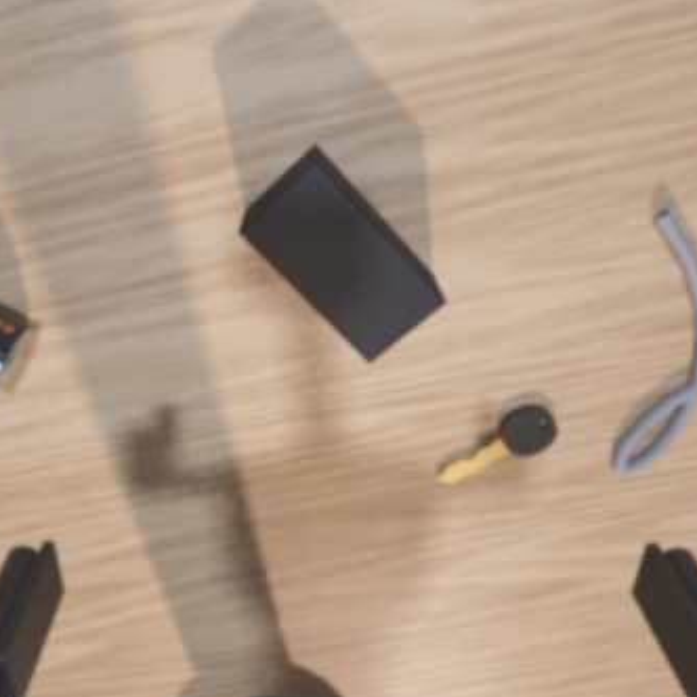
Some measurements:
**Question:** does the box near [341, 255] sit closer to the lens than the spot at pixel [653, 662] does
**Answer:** Yes.

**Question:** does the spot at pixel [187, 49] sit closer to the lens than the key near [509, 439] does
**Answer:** Yes.

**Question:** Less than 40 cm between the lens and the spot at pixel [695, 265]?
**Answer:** Yes.

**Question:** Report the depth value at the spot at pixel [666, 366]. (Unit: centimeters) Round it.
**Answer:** About 28 cm.

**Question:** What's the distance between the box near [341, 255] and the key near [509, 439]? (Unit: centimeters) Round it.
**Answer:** About 11 cm.

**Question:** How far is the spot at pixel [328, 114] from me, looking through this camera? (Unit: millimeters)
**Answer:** About 232 mm.

